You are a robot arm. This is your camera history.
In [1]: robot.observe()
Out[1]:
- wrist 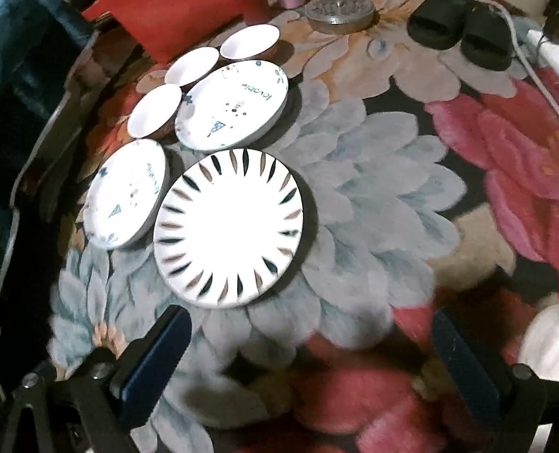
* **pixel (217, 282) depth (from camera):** 33 centimeters
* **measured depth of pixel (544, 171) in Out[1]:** 27 centimeters
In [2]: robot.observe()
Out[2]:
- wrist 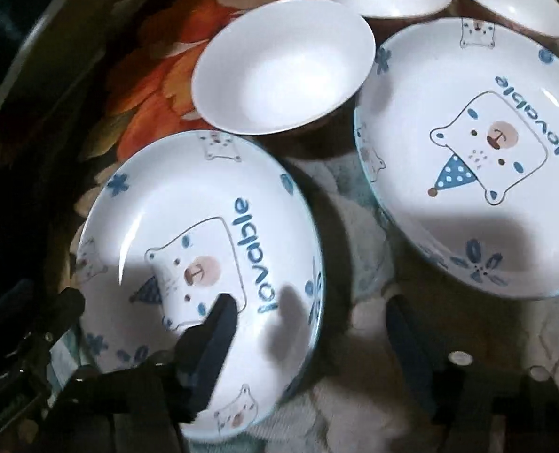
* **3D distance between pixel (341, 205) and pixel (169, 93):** 20 centimeters
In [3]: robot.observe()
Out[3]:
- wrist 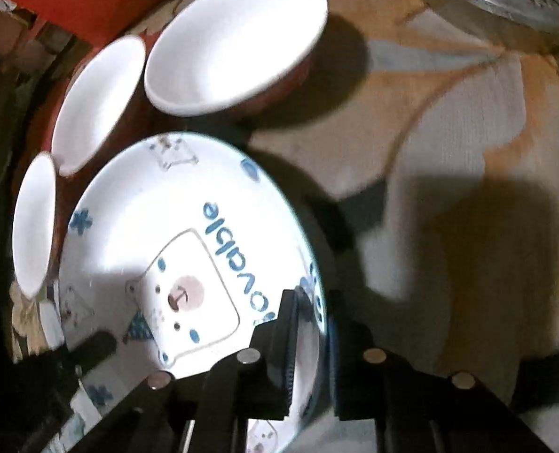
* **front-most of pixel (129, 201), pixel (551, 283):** pixel (551, 283)
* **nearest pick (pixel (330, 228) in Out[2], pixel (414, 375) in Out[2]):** pixel (414, 375) in Out[2]
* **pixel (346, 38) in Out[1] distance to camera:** 44 centimeters
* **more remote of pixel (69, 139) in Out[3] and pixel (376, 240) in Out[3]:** pixel (69, 139) in Out[3]
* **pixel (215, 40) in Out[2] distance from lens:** 17 centimeters
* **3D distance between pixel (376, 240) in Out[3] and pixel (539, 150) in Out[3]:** 11 centimeters
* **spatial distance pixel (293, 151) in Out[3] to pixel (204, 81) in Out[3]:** 8 centimeters
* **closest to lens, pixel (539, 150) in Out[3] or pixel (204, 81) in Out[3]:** pixel (539, 150) in Out[3]
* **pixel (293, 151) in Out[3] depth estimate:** 15 centimeters
